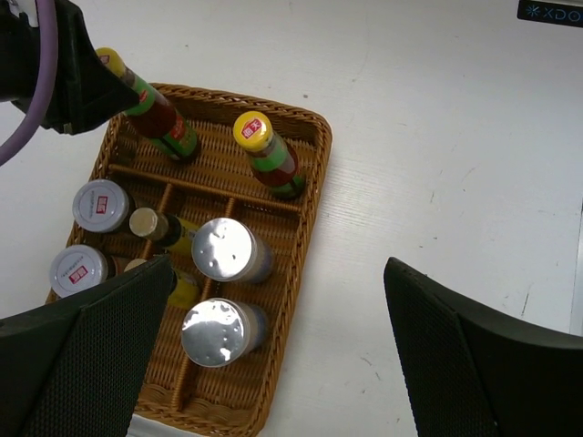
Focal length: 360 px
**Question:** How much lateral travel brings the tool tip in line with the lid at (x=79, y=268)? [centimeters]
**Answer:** left by 23.0 cm

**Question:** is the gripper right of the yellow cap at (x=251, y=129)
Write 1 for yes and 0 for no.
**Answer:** 1

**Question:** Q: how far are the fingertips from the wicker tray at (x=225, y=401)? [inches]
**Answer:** around 14.4 in

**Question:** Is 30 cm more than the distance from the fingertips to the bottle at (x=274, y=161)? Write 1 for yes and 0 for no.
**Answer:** 1

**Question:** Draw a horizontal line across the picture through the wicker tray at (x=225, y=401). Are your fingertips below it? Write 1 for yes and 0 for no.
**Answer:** 0

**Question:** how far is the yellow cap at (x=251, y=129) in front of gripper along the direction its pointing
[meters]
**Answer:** around 0.170 m

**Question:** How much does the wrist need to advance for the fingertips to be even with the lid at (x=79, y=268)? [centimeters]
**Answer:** around 12.7 cm

